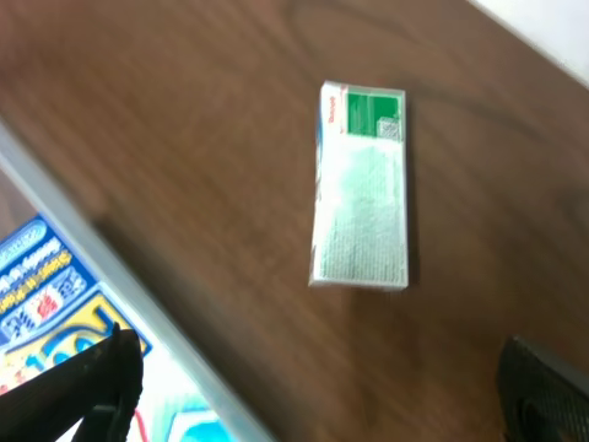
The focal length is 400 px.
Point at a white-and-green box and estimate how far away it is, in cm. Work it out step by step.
Position in the image: (361, 247)
Endpoints: (317, 184), (405, 187)
Size in pixels = sqrt((405 - 317)**2 + (187 - 184)**2) = 88 px
Actual size ~ 5.0 cm
Distance from the camera = focal length * actual size / size in pixels = 400 * 5.0 / 88 = 22.7 cm
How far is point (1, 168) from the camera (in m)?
0.233
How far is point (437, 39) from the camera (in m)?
0.296
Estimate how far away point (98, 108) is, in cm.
25.2
